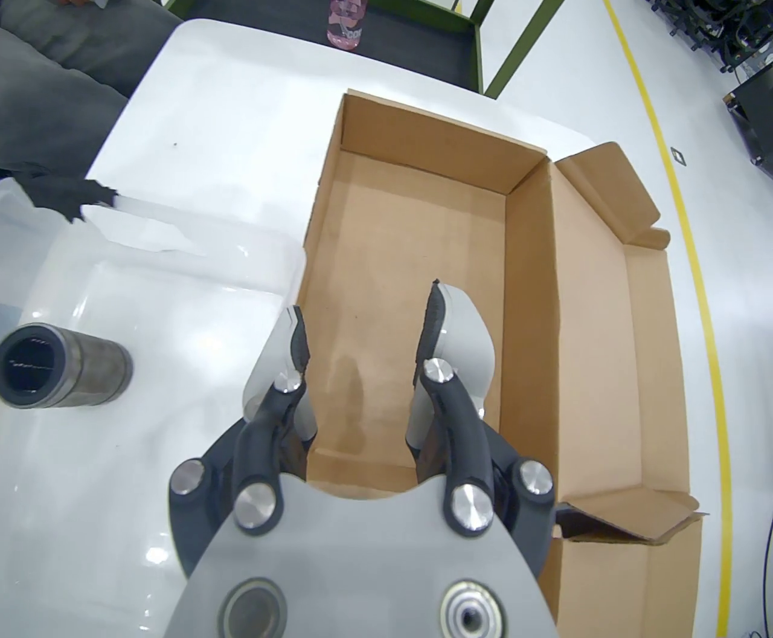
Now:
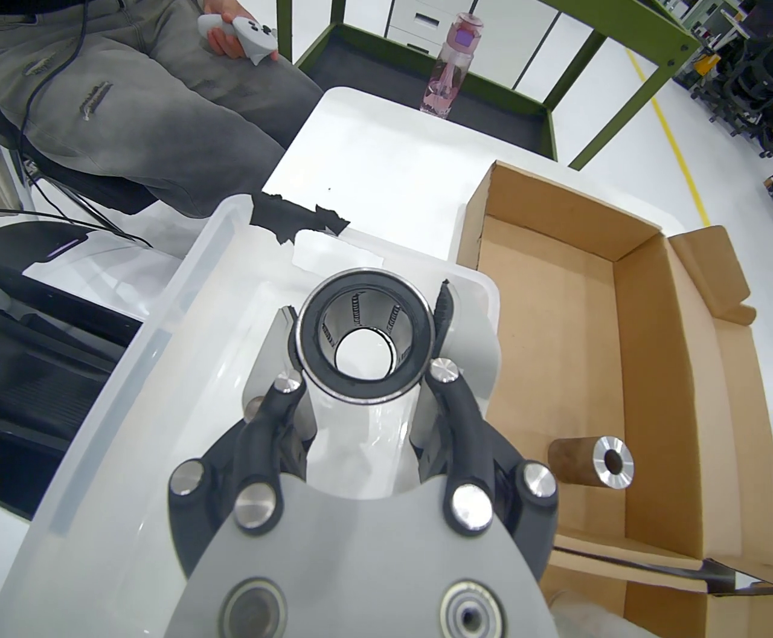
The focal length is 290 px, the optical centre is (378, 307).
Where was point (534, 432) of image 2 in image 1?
[399, 383]
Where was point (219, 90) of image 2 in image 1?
[70, 45]
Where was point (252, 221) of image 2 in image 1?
[36, 204]
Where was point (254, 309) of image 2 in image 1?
[92, 292]
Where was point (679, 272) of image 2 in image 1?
[568, 199]
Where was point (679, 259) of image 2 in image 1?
[571, 185]
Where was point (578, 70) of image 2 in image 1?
out of view
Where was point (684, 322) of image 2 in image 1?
[558, 257]
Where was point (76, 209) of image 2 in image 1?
out of view
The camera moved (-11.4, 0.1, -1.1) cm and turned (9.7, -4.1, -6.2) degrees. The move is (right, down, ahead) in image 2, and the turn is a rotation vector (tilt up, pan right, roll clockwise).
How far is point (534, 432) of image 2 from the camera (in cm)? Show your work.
In image 1: (399, 383)
Lens distortion: small
Without the rotation = (399, 383) rotated by (-9.7, 4.1, 6.2) degrees = (410, 442)
Parallax in x = 410 - 534 = -124 px
Pixels from centre = 410 - 378 = 32 px
Depth = (focal length · move right - pixels from centre · move ahead) / parallax = (290 · (-11.4) - 32 · (-1.1)) / (-124) = (-3306 - (-35.2)) / (-124) = -3270.8 / (-124) = 26.4 cm
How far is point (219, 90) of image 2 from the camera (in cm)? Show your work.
In image 1: (70, 45)
Lens distortion: too large to triangulate
Depth by eye ≈ 44.6 cm
